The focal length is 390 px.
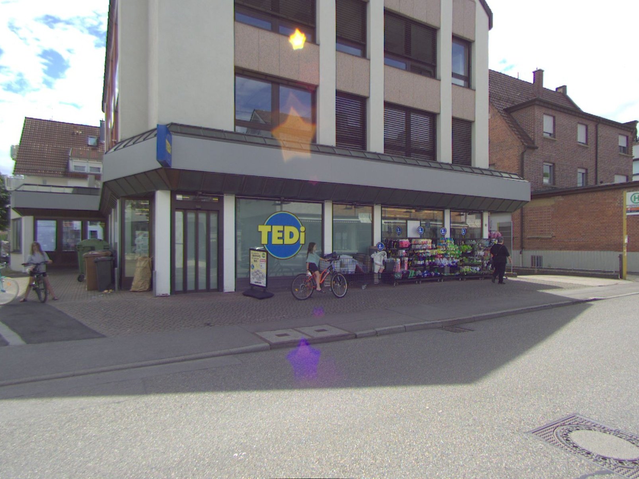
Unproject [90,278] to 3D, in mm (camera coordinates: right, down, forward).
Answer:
(-6461, 1072, 11020)

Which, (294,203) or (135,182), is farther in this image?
(294,203)

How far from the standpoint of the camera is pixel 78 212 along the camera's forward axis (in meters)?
19.1

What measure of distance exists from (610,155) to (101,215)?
34.3m

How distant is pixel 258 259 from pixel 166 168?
2.96 meters

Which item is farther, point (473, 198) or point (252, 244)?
point (473, 198)

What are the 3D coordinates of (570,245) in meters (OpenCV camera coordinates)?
(13.64, 0.32, 21.55)

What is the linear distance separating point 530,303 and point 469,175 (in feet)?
18.1

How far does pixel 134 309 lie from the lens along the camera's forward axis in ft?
26.1

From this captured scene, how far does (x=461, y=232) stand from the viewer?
15.2m

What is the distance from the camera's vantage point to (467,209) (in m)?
15.5

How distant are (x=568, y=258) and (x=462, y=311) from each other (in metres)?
16.7

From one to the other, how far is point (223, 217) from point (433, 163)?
7.14m

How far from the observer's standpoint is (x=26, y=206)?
18.0 m

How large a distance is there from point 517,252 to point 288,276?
18.1 meters

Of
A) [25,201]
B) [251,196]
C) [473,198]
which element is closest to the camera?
[251,196]

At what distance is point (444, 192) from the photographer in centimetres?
1340

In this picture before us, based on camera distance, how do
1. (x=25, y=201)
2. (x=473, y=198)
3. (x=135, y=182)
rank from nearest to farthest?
(x=135, y=182), (x=473, y=198), (x=25, y=201)

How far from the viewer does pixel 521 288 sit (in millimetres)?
12256

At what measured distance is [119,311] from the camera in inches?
307

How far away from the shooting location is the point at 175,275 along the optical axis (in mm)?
9992

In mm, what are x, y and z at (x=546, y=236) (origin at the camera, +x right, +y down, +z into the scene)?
(13027, -178, 22701)

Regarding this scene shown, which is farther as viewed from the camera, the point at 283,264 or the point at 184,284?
the point at 283,264
